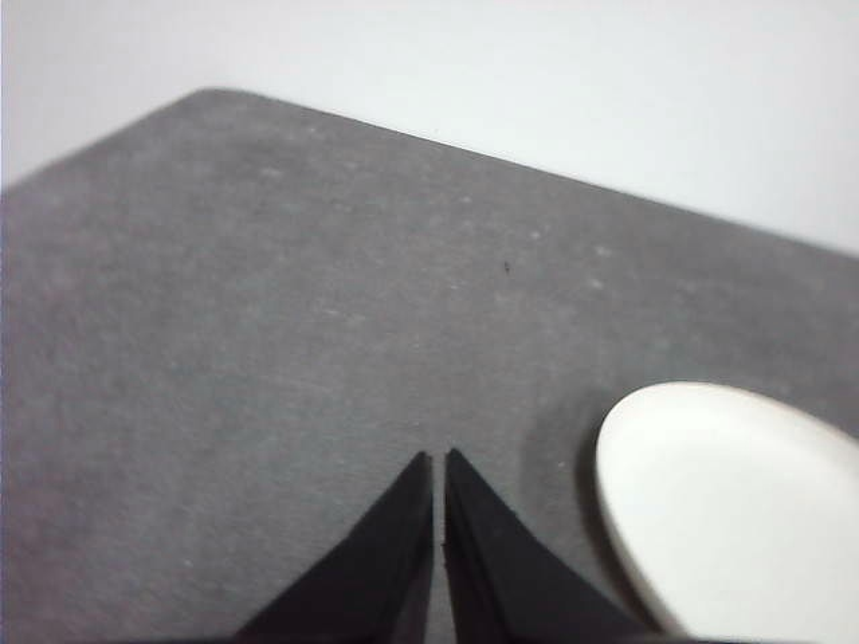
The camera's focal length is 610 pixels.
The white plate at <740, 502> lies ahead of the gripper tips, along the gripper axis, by 0.159m.
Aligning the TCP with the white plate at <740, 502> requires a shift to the right.
